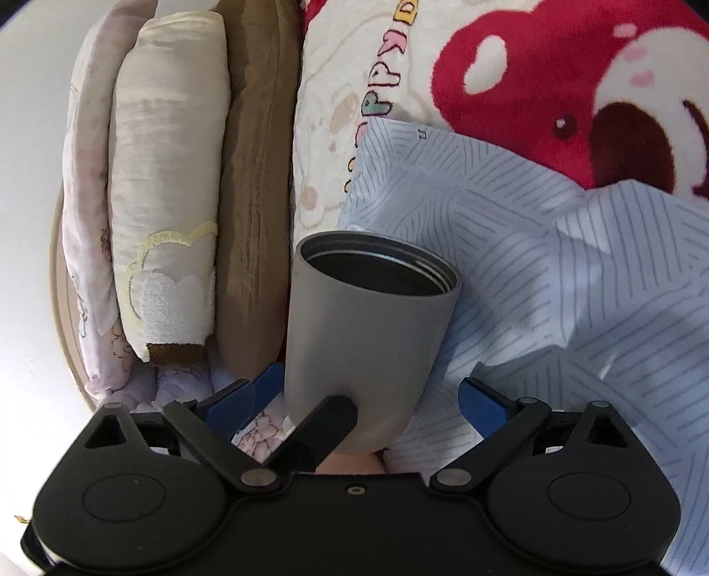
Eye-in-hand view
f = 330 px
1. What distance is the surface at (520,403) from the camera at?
0.097 m
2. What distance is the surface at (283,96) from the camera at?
0.339 m
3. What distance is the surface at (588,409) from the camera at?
0.079 m
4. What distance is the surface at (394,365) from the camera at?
0.113 m
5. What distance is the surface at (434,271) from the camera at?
0.137 m
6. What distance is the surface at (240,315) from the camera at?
0.418 m
